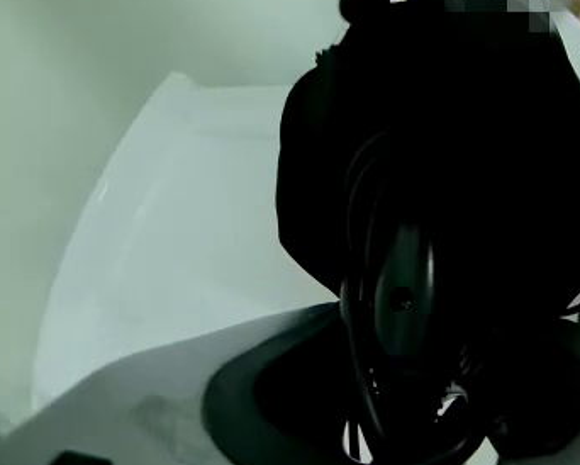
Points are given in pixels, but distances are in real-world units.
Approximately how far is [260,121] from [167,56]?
0.317 metres

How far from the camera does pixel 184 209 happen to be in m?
0.280

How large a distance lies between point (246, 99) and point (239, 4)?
400 mm

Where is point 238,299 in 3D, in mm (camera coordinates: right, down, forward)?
(-46, 57, 237)

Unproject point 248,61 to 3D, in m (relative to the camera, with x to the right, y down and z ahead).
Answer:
(-0.128, -0.396, 0.562)

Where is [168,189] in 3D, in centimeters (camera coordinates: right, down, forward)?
(-13.5, -4.3, 29.4)

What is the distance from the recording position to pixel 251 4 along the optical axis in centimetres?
49.4

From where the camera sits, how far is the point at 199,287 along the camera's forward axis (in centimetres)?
26.1

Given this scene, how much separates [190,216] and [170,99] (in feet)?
0.552

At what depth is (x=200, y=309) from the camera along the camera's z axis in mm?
260

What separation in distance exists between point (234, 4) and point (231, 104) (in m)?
0.387

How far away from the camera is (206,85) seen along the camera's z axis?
508 millimetres

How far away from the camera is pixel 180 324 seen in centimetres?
27.0

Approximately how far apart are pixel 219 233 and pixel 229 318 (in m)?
0.075

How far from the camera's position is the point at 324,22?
70.8 centimetres

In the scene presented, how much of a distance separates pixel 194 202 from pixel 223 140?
7.5cm

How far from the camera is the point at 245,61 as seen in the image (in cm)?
55.6

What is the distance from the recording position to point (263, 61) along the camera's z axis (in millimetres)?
596
